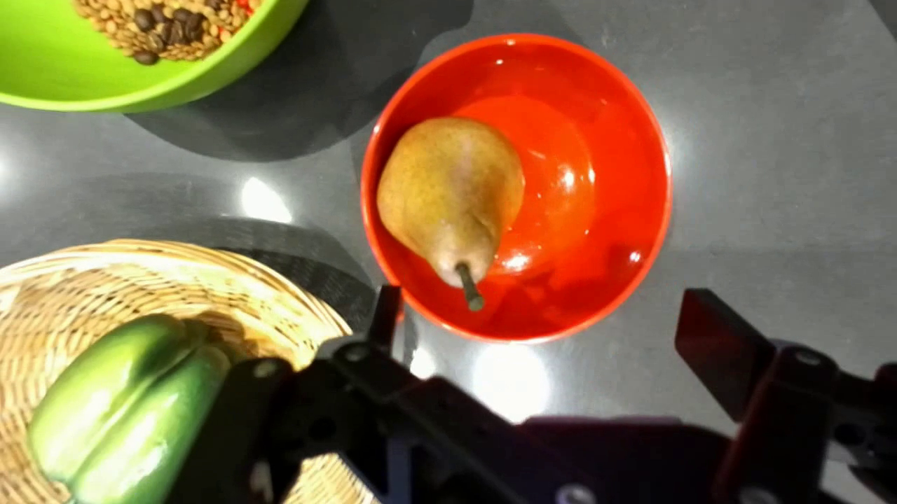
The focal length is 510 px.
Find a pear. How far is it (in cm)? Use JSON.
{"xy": [453, 188], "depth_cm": 19.2}
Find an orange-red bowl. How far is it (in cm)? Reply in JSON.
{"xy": [603, 161], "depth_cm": 26.8}
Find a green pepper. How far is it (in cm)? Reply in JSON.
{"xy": [134, 405], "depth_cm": 21.9}
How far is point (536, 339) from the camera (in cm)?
24.3
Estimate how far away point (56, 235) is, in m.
0.279
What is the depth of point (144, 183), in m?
0.277
